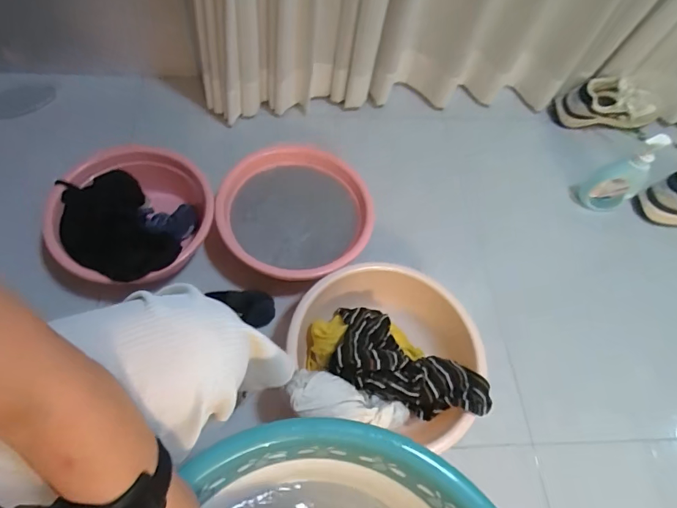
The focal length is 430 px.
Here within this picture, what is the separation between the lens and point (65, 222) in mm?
772

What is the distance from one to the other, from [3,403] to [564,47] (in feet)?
4.380

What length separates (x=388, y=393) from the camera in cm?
72.8

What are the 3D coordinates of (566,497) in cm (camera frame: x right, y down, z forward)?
(78.3, 84.2, 155.0)

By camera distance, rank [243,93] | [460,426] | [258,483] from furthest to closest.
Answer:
1. [243,93]
2. [460,426]
3. [258,483]

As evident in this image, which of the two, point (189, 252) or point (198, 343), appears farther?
point (189, 252)

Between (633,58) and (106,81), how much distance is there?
1374mm

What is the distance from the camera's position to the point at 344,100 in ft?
3.651

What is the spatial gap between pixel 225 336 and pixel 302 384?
29.8cm

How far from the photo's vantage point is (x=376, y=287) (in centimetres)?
82.7

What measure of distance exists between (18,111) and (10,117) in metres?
0.029

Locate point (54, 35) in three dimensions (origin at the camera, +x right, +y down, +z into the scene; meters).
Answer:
(-0.718, -0.550, 1.016)

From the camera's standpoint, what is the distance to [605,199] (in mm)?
1063

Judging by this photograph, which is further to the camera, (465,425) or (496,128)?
(496,128)

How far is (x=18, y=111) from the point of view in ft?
3.294

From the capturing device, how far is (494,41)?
1.163 metres

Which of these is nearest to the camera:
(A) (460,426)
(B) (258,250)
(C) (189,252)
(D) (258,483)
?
(D) (258,483)

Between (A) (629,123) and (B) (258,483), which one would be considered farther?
(A) (629,123)

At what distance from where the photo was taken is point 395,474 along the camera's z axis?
0.403 meters

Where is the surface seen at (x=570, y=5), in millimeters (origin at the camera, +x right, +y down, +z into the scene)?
(553, -599, 1078)

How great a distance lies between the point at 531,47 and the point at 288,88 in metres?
0.661

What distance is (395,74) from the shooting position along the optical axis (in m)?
1.103

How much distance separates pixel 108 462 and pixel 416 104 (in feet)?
3.578
